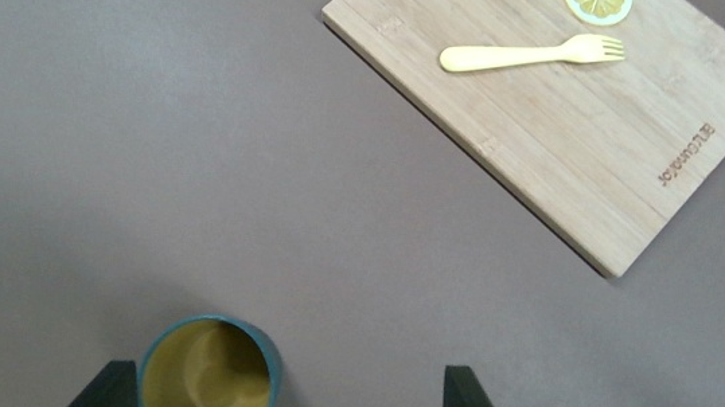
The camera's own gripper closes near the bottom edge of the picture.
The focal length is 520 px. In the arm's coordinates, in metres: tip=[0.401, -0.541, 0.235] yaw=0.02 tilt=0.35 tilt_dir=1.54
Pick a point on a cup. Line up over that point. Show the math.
Cup: at (210, 372)
Where the gripper would land: (307, 358)
Offset right in the image ≈ -0.074 m
Offset up in the image ≈ -0.010 m
Image right, in the arm's axes = (cos(yaw), sin(yaw)) = (cos(0.02), sin(0.02)) = (1.000, 0.020)
Image up, in the arm's axes = (-sin(yaw), cos(yaw)) = (-0.020, 1.000)
Move = offset right × image right + offset up × image up = -0.074 × (1.000, 0.020) + (-0.010) × (-0.020, 1.000) = (-0.074, -0.011) m
New position = tip + move = (0.401, -0.541) + (-0.074, -0.011) = (0.327, -0.552) m
Distance to move = √((-0.074)² + (-0.011)²) = 0.075 m
Already lined up (within 0.02 m)? 0.075 ≥ 0.02, so no
